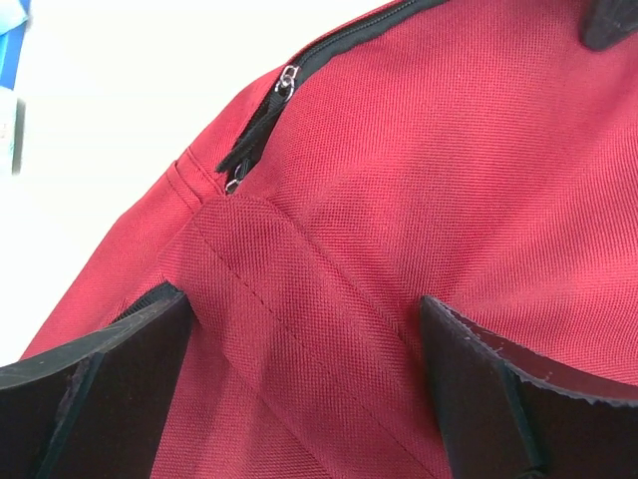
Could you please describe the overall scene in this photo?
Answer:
A red fabric item with a black zipper lies on a white surface, with part of the fabric bunched up between two dark gripper fingers at the bottom. Something blue and white is partly visible in the upper left corner, and a dark object is at the upper right edge.
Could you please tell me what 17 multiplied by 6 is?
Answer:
102
So if I just push forward from here, do I pass within 0.03 m of the black zipper at (261, 120)? True or false?
Answer:
false
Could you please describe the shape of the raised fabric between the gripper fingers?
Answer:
It is a long, rounded fold, like a ridge.
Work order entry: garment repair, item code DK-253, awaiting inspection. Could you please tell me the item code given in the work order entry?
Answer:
DK-253
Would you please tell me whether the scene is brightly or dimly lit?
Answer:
The scene is brightly lit.
